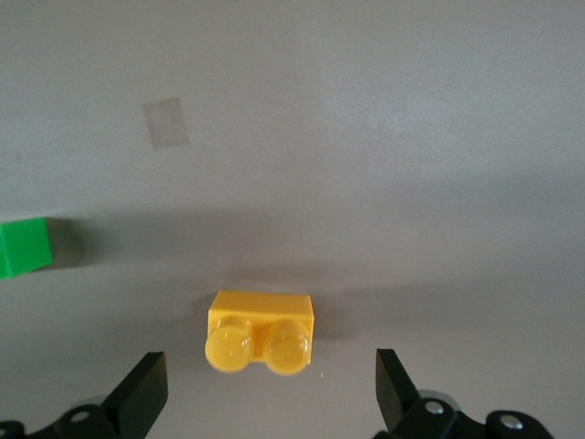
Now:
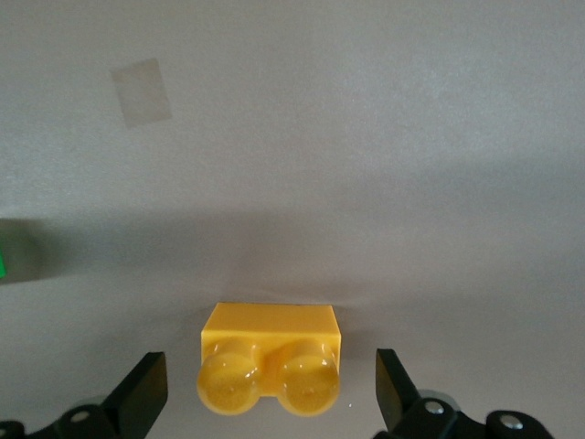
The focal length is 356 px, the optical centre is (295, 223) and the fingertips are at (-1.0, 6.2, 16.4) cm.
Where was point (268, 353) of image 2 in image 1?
[258, 327]
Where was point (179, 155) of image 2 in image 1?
[194, 173]
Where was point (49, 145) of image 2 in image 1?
[92, 162]
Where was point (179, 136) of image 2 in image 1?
[195, 158]
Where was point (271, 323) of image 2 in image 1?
[261, 306]
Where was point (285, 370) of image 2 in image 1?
[271, 340]
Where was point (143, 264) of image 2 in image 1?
[161, 257]
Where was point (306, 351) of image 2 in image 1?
[287, 327]
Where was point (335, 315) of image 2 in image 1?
[311, 303]
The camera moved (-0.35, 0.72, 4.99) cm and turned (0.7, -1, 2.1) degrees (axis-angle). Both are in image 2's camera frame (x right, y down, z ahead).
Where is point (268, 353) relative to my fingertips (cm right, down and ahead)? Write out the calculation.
Match in image 1: (258, 327)
Lens distortion: small
Without the rotation = (258, 327) rotated by (-0.7, 1, -2.1) degrees = (268, 333)
Shift in y = 333 - 353 = -20 px
Pixels from centre = 333 - 223 = 110 px
Depth = (focal length * move down - pixels from centre * move ahead) / shift = (356 * 0.72 - 110 * 4.99) / (-20) = (256.32 - 548.9) / (-20) = -292.58 / (-20) = 14.6 cm
Right of the camera = (x - centre x) * depth / focal length = (268 - 295) * 14.6 / 356 = -1.1 cm
Down from the camera = (y - centre y) * depth / focal length = (353 - 223) * 14.6 / 356 = 5.3 cm
From the fingertips = (right, down, depth) - fingertips = (-1.1, 5.3, 14.6) - (-1.0, 6.2, 16.4) = (-0.1, -0.9, -1.8) cm
Between the fingers? yes
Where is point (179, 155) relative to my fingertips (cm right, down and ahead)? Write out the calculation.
Match in image 1: (194, 173)
Lens distortion: small
Without the rotation = (194, 173) rotated by (-0.7, 1, -2.1) degrees = (199, 181)
Shift in y = 181 - 155 = 26 px
Pixels from centre = 181 - 223 = -42 px
Depth = (focal length * move down - pixels from centre * move ahead) / shift = (356 * 0.72 - (-42) * 4.99) / 26 = (256.32 - (-209.58)) / 26 = 465.9 / 26 = 17.9 cm
Right of the camera = (x - centre x) * depth / focal length = (179 - 295) * 17.9 / 356 = -5.8 cm
Down from the camera = (y - centre y) * depth / focal length = (155 - 223) * 17.9 / 356 = -3.4 cm
From the fingertips = (right, down, depth) - fingertips = (-5.8, -3.4, 17.9) - (-1.0, 6.2, 16.4) = (-4.8, -9.6, 1.5) cm
Between the fingers? no
